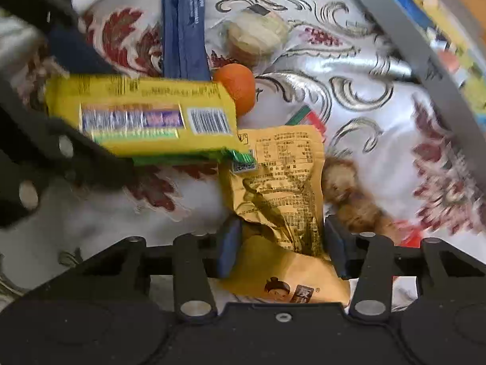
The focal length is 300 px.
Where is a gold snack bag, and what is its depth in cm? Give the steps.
Pixel: (276, 193)
Edge pixels: (270, 238), (272, 127)
Apparent span = √((272 − 270)² + (238 − 127)²) = 111 px
Physical span ≈ 5.5 cm
Distance from the camera = focal length × physical span / apparent span = 300 × 5.5 / 111 = 14.9 cm
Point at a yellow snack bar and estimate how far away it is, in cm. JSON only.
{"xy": [146, 119], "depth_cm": 13.0}
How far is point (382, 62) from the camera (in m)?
0.258
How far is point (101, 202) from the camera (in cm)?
12.3
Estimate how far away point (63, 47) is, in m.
0.104
